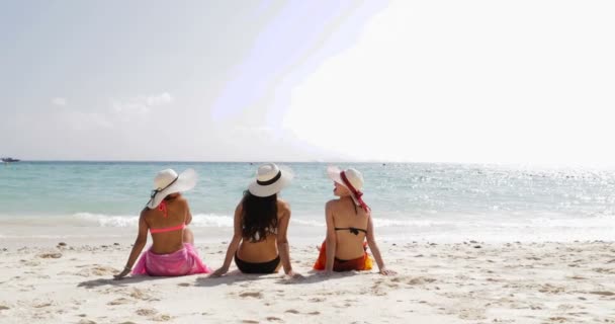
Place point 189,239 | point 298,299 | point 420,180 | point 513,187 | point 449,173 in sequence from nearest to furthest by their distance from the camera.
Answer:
point 298,299, point 189,239, point 513,187, point 420,180, point 449,173

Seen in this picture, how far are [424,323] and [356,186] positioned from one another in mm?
2160

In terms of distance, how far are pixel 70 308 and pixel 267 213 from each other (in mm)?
2157

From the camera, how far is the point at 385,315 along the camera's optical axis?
380cm

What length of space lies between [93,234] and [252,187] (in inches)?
264

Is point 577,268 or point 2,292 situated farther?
point 577,268

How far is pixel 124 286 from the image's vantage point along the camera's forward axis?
15.9 ft

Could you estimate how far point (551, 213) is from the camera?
16812 mm

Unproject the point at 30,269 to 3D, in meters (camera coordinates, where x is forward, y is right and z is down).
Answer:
(5.72, -3.20, 1.25)

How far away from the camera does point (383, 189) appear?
87.9 ft

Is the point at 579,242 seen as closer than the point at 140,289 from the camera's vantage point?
No

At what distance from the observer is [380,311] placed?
12.8 ft

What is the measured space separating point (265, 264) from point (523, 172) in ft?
249

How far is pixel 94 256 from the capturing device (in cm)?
717

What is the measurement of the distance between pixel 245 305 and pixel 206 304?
1.09 ft

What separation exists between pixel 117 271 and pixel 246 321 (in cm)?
291

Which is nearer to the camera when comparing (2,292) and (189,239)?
(2,292)

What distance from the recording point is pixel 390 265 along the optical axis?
6.38 m

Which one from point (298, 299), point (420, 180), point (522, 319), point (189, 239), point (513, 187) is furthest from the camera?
point (420, 180)

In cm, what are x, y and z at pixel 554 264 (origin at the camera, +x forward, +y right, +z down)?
(627, 314, 130)

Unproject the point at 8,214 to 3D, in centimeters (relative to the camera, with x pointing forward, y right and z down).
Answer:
(1413, -854, 149)

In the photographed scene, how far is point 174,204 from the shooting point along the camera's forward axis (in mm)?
5480

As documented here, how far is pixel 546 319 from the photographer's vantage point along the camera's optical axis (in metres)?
3.63
